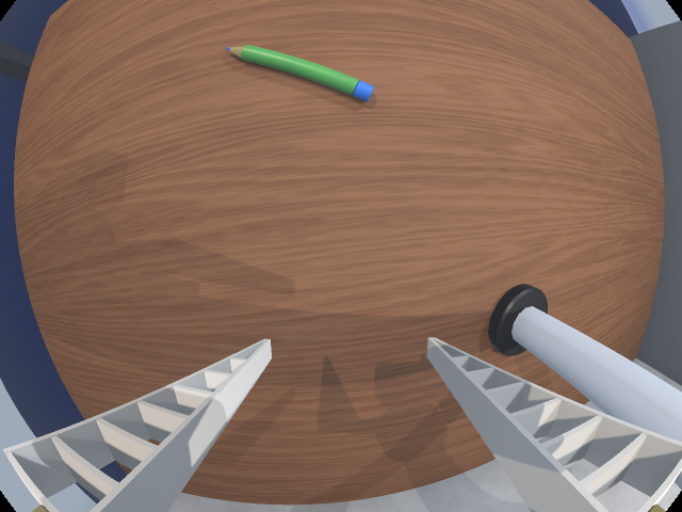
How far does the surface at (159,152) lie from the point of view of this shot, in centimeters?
Around 19 centimeters.
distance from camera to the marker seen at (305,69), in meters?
Around 0.18 meters.
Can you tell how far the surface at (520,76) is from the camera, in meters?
Around 0.20 meters.
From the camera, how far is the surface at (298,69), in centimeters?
Around 18 centimeters.
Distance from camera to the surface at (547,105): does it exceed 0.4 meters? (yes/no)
No.
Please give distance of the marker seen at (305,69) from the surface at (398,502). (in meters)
Around 0.62 meters.
